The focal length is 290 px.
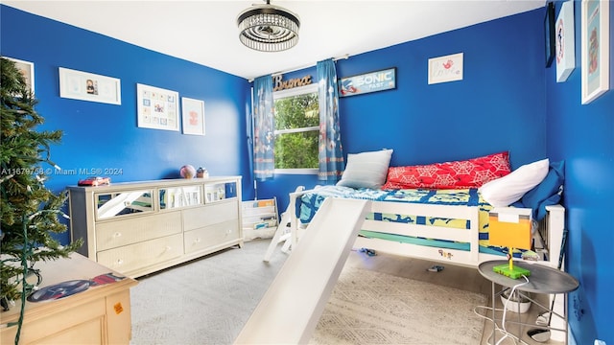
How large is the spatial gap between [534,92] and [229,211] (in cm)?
327

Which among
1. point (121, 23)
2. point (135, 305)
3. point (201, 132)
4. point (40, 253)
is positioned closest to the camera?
point (40, 253)

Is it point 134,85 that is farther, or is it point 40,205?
point 134,85

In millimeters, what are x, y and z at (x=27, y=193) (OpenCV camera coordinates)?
(-635, 47, 658)

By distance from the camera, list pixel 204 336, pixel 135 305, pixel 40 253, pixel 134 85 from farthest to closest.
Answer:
pixel 134 85, pixel 135 305, pixel 204 336, pixel 40 253

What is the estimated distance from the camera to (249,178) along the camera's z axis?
4.37 metres

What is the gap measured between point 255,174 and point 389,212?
2546 mm

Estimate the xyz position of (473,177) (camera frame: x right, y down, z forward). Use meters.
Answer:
(1.52, 0.05, 2.65)

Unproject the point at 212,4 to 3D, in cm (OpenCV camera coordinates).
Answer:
(-75, -134, 230)

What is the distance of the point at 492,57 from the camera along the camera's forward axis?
9.00 feet

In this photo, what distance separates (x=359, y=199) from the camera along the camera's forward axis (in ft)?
7.24

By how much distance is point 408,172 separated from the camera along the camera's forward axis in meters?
2.99

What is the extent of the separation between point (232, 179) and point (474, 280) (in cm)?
263

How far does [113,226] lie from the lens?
2428 millimetres

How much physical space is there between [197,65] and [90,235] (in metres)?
2.29

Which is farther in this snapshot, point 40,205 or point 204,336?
point 204,336

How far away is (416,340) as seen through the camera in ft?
5.30

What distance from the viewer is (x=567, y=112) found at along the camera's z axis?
172cm

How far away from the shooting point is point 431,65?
9.91ft

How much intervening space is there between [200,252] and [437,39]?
3.32 metres

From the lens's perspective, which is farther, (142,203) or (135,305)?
(142,203)

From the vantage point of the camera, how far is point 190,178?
10.5ft

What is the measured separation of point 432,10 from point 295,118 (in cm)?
211
